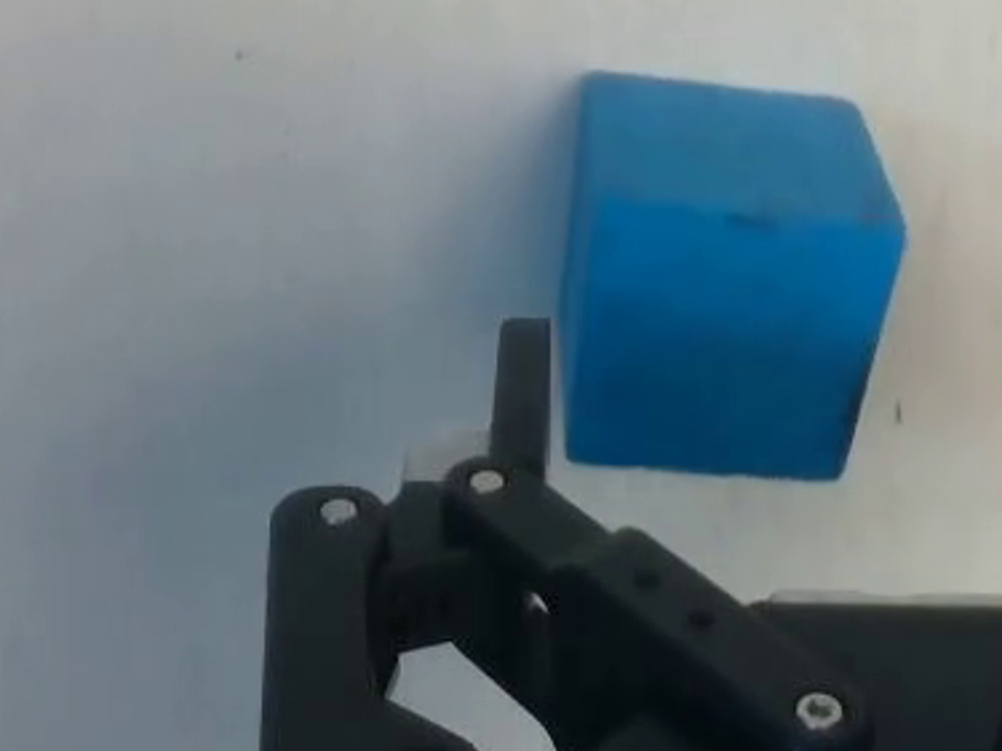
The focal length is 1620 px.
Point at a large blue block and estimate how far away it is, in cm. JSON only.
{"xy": [722, 271], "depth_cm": 25.0}
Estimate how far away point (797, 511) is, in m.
0.35
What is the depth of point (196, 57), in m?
0.28
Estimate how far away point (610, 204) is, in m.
0.24
